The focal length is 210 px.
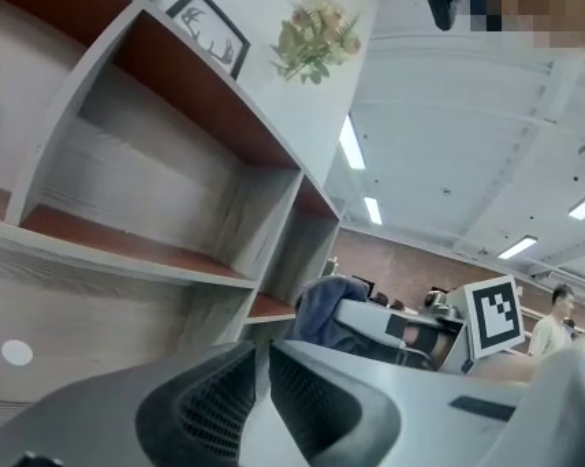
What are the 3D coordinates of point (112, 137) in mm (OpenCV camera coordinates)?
(-237, -133, 200)

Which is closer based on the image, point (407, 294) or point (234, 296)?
point (234, 296)

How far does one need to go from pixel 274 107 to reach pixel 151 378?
1.689 ft

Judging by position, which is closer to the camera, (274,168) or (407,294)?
(274,168)

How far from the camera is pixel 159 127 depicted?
250 millimetres

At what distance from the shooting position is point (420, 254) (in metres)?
4.445

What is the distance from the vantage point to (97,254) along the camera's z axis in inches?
5.08

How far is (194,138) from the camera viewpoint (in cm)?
30.4

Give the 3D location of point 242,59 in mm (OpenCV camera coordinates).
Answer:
(-84, -330, 311)

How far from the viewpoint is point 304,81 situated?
39.7 cm

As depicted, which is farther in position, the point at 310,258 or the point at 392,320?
the point at 310,258

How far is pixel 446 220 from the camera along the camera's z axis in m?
3.661

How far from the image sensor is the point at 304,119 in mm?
542

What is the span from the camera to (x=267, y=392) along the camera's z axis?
0.513 metres

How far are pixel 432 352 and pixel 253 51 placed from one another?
557 mm

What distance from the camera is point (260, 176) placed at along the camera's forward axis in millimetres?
391

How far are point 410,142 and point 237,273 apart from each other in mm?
2835

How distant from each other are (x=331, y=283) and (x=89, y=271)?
32.6cm

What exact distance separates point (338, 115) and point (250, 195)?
56.0cm

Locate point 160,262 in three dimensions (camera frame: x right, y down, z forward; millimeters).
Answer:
(-139, 32, 191)

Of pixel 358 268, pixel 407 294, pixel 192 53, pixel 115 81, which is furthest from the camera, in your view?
pixel 358 268

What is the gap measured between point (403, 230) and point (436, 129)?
297.3cm

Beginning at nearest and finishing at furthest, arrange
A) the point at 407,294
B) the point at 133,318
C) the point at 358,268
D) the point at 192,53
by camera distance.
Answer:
the point at 192,53
the point at 133,318
the point at 407,294
the point at 358,268
